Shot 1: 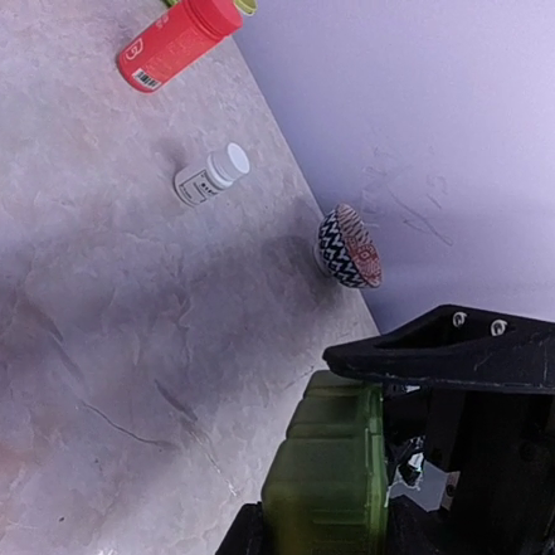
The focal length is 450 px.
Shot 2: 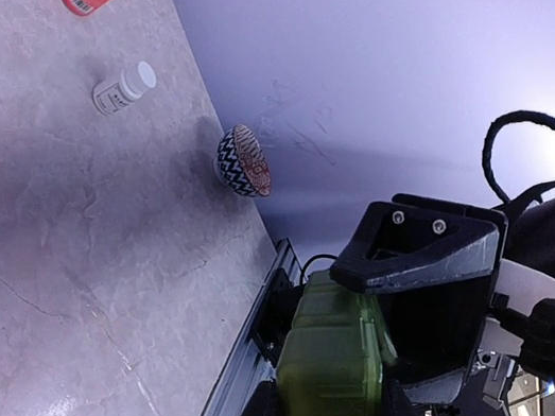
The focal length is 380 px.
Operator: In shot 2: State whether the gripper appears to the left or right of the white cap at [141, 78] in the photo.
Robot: Right
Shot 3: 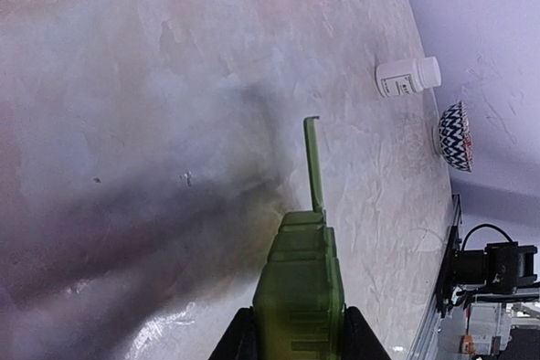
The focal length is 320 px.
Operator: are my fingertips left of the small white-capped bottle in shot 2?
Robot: No
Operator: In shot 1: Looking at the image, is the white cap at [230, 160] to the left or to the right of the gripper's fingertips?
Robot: Left
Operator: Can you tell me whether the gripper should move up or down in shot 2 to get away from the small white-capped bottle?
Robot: Down
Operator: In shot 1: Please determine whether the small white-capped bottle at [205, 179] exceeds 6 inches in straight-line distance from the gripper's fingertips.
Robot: Yes
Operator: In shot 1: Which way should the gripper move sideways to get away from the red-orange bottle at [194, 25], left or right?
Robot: Right
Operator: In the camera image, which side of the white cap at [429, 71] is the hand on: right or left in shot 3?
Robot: Left
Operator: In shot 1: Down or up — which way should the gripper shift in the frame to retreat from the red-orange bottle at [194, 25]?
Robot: Down
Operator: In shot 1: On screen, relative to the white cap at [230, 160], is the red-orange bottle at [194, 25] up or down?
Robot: Up
